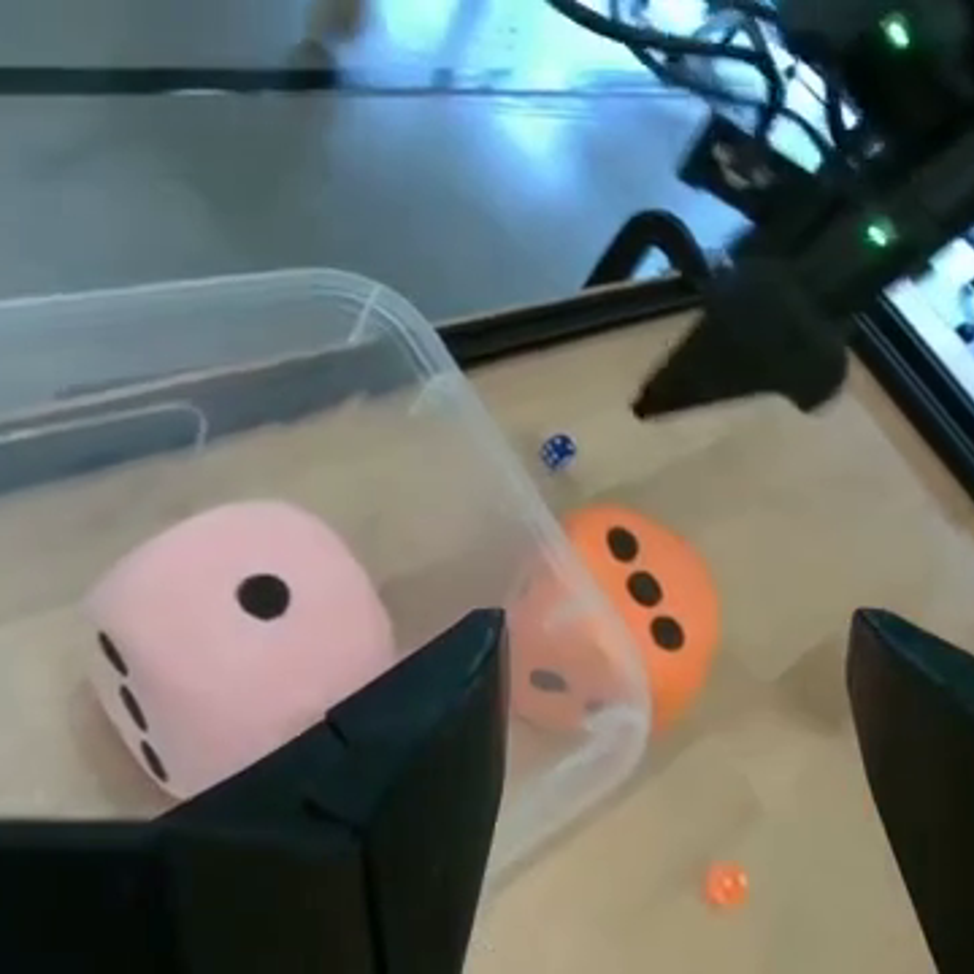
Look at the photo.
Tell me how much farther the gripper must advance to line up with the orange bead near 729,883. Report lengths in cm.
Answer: 22.7 cm
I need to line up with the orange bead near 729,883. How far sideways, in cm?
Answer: 5.5 cm to the right
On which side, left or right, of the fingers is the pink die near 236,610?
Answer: Left
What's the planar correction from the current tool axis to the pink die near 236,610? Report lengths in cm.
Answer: 12.4 cm to the left, 7.5 cm down
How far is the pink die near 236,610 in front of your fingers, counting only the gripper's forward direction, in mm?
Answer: 156 mm
